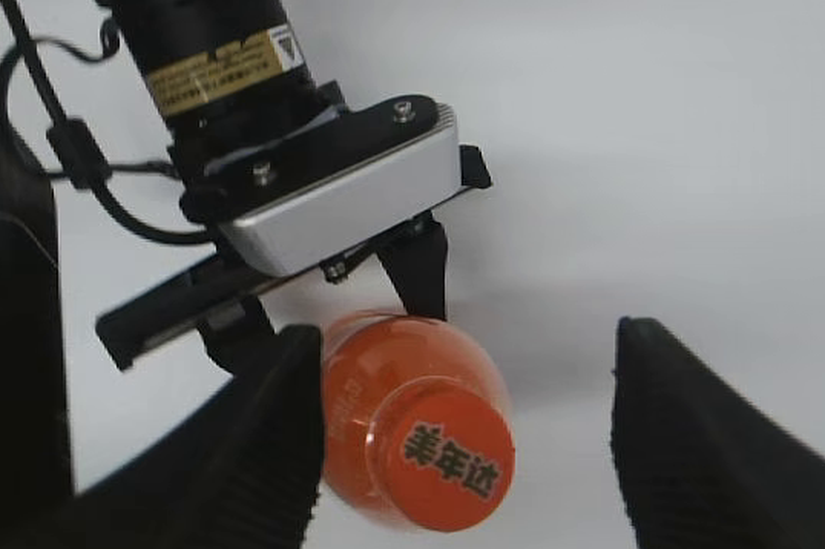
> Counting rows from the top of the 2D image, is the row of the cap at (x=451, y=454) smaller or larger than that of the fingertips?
The row number is larger for the cap at (x=451, y=454).
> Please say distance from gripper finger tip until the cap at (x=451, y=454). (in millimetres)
The gap from the gripper tips to the cap at (x=451, y=454) is around 46 mm.
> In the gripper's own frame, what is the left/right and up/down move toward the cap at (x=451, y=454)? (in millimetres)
The alignment correction needed for the cap at (x=451, y=454) in the gripper's own frame is 5 mm left and 38 mm down.
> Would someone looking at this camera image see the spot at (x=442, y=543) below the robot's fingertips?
Yes.
